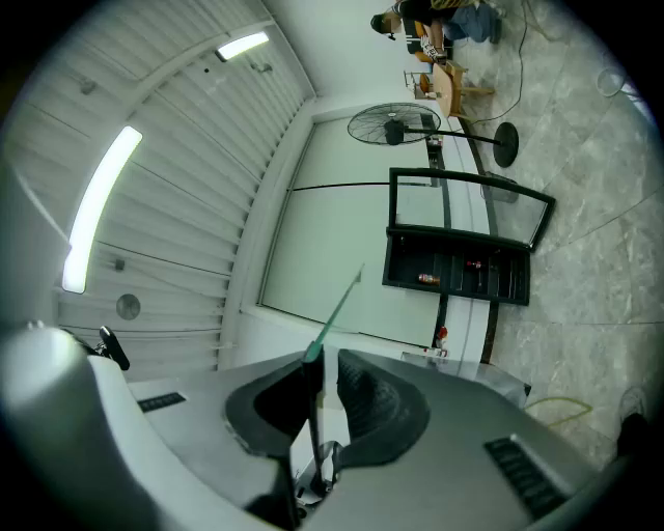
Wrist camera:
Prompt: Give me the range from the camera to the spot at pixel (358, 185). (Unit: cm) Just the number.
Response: 173.6

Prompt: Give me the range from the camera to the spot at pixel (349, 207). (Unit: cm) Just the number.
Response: 172.2

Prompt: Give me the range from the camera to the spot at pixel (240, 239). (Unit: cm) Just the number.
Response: 185.4

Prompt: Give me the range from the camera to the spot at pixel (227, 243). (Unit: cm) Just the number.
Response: 168.8

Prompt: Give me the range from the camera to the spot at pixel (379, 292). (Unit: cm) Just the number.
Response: 145.5

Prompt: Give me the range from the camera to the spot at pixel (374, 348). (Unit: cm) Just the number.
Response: 118.1

